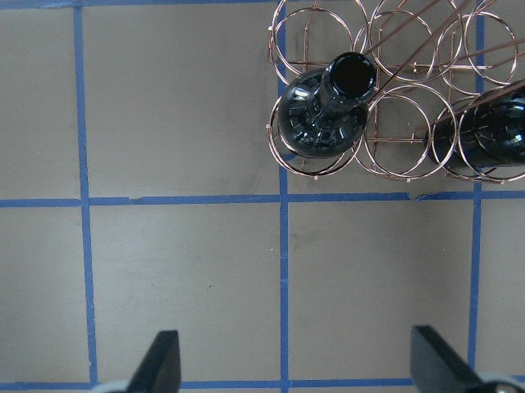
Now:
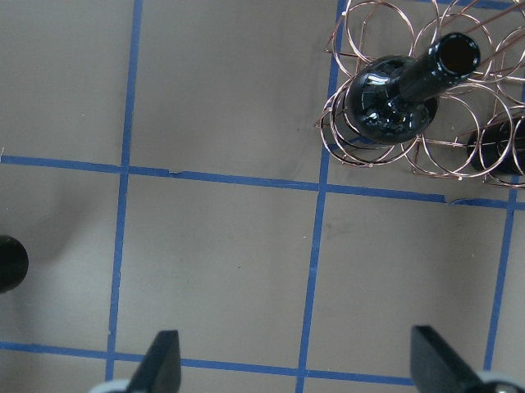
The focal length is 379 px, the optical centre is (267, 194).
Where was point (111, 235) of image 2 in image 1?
[80, 268]
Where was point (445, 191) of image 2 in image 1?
[408, 189]
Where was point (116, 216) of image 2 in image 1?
[82, 249]
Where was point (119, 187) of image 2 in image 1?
[81, 219]
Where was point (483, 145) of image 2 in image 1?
[436, 140]
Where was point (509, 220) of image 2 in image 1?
[476, 210]
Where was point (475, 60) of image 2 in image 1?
[371, 80]
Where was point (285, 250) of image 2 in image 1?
[253, 264]
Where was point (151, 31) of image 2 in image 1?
[94, 61]
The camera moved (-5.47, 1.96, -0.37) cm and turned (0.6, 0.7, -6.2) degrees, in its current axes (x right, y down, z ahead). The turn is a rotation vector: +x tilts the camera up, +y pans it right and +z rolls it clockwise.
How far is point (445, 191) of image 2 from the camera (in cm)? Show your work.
In image 1: (408, 189)
Lens distortion: small
With the camera's turn undone = (408, 189) rotated by (-0.6, -0.7, 6.2) degrees = (402, 208)
Disparity in x = 402 - 445 = -43 px
Pixels from centre = 402 - 267 = 135 px
Depth = (focal length * move right - pixels from centre * move ahead) / disparity = (379 * (-5.47) - 135 * (-0.37)) / (-43) = (-2073.13 - (-49.95)) / (-43) = -2023.18 / (-43) = 47.1 cm
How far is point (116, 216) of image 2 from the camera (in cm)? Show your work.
In image 1: (82, 249)
Lens distortion: small
With the camera's turn undone = (82, 249) rotated by (-0.6, -0.7, 6.2) degrees = (71, 233)
Disparity in x = 71 - 116 = -45 px
Pixels from centre = 71 - 267 = -196 px
Depth = (focal length * move right - pixels from centre * move ahead) / disparity = (379 * (-5.47) - (-196) * (-0.37)) / (-45) = (-2073.13 - 72.52) / (-45) = -2145.65 / (-45) = 47.7 cm
